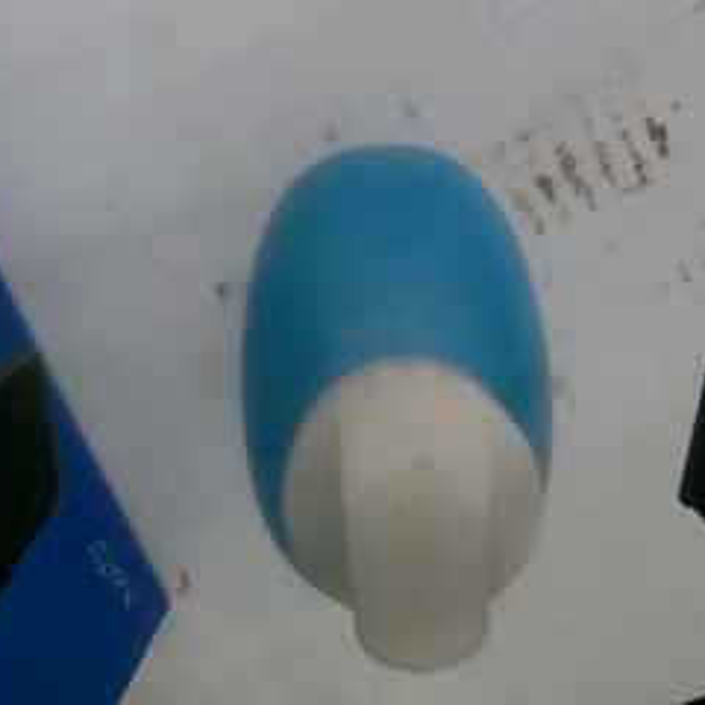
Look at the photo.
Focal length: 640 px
Quick check: is the white cap at pixel (412,477) narrow enough for fingers that open to 1.6 centimetres? no
What camera-frame translation would place the white cap at pixel (412,477) exactly where the blue bottle at pixel (398,400) is (left/right, up/down, forward/back)? [centimeters] 0.1 centimetres to the left, 0.8 centimetres up and 0.6 centimetres forward
